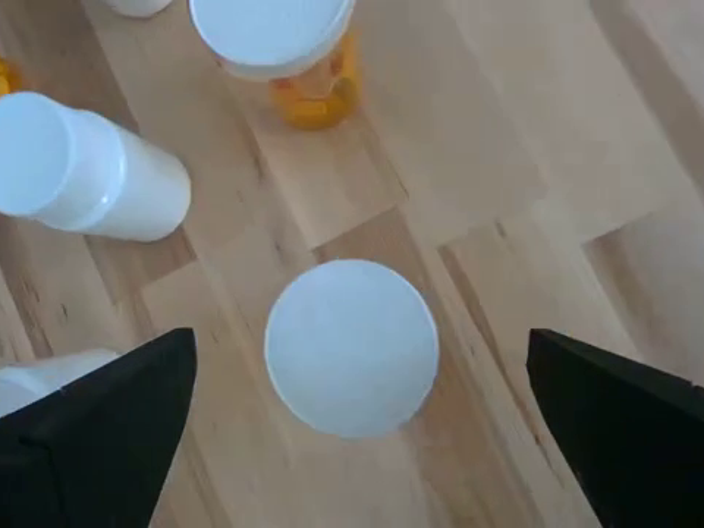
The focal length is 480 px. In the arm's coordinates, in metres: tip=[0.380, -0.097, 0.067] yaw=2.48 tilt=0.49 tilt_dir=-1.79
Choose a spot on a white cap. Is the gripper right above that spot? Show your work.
White cap: at (352, 339)
Spot straight below the gripper: (372, 343)
Gap right in the picture ≈ -0.006 m
Gap up in the picture ≈ 0.001 m
Picture right, in the arm's axes = (cos(yaw), sin(yaw)) = (cos(2.48), sin(2.48)) = (-0.789, 0.614)
Picture up, in the arm's axes = (-sin(yaw), cos(yaw)) = (-0.614, -0.789)
Move = gap right × picture right + gap up × picture up = -0.006 × (-0.789, 0.614) + 0.001 × (-0.614, -0.789) = (0.004, -0.004) m
New position = tip + move = (0.380, -0.097) + (0.004, -0.004) = (0.384, -0.101) m
Length of the move = √(0.004² + (-0.004)²) = 0.006 m
Lined up (within 0.02 m)? 0.006 < 0.02, so yes
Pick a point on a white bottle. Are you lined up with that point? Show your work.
White bottle: at (66, 170)
Spot straight below the gripper: (372, 343)
Gap right in the picture ≈ -0.084 m
Gap up in the picture ≈ 0.046 m
Picture right, in the arm's axes = (cos(yaw), sin(yaw)) = (cos(2.48), sin(2.48)) = (-0.789, 0.614)
Picture up, in the arm's axes = (-sin(yaw), cos(yaw)) = (-0.614, -0.789)
Move = gap right × picture right + gap up × picture up = -0.084 × (-0.789, 0.614) + 0.046 × (-0.614, -0.789) = (0.038, -0.088) m
New position = tip + move = (0.380, -0.097) + (0.038, -0.088) = (0.418, -0.185) m
Length of the move = √(0.038² + (-0.088)²) = 0.096 m
Lined up (within 0.02 m)? 0.096 ≥ 0.02, so no
